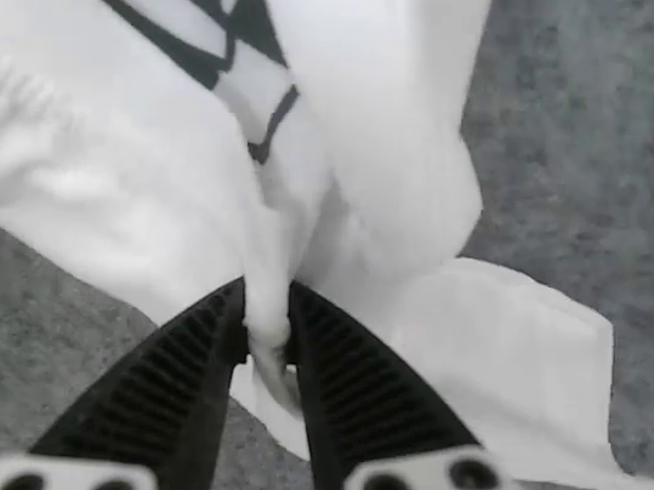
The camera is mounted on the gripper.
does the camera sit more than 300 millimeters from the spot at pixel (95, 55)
no
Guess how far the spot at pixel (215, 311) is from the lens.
118 millimeters
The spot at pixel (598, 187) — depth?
131 millimeters
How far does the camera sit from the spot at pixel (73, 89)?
123 millimeters
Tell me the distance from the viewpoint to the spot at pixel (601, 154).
126 millimeters
